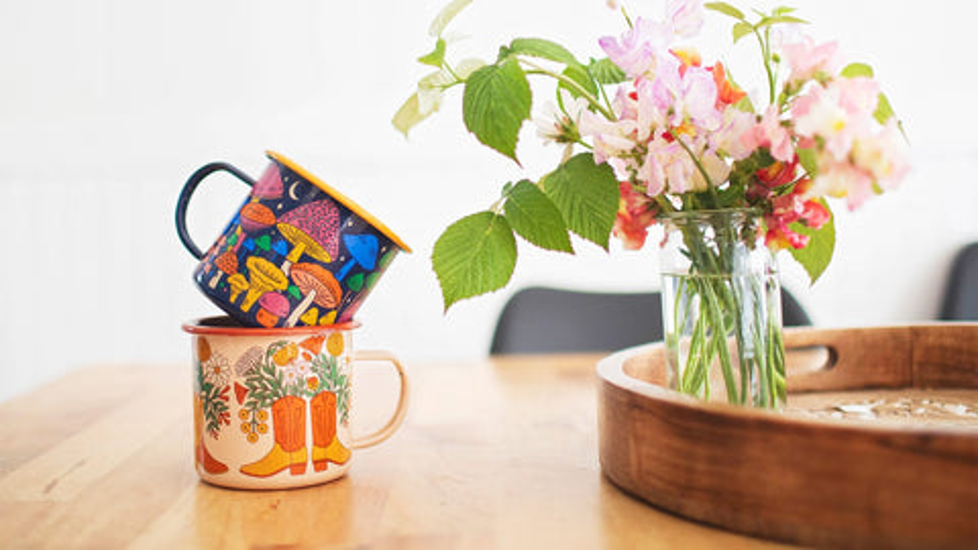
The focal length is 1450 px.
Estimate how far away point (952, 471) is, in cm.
67.1
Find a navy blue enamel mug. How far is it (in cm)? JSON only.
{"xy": [290, 249], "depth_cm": 82.4}
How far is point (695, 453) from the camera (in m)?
0.75
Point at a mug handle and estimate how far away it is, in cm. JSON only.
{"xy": [190, 192], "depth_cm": 87.8}
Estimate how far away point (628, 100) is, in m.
0.80
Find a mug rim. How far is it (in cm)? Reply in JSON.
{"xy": [259, 331], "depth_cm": 83.3}
